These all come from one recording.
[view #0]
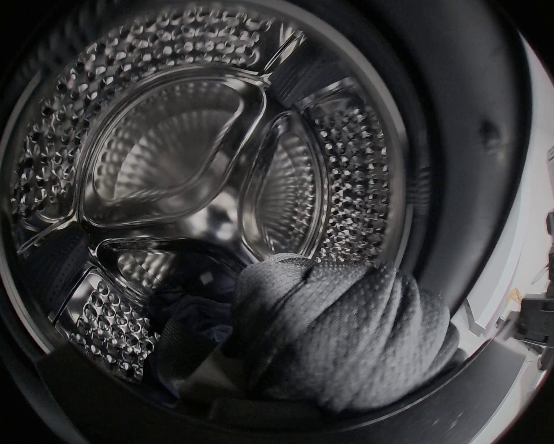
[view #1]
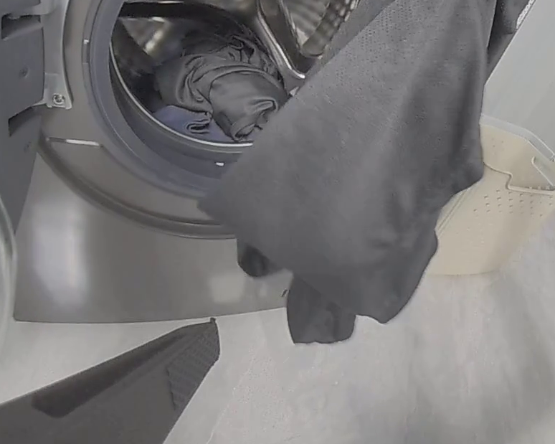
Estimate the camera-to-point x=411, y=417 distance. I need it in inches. 24.7in
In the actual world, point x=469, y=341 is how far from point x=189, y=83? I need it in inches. 30.3in
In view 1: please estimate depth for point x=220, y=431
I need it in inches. 21.8in
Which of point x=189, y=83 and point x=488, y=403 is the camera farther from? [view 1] point x=488, y=403
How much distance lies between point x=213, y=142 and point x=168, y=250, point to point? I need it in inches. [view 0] 7.8in
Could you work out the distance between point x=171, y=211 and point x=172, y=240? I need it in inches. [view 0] 2.0in
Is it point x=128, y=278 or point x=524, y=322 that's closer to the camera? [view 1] point x=128, y=278
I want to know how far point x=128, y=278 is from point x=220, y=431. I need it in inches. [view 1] 10.2in
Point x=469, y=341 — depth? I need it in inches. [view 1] 30.4in
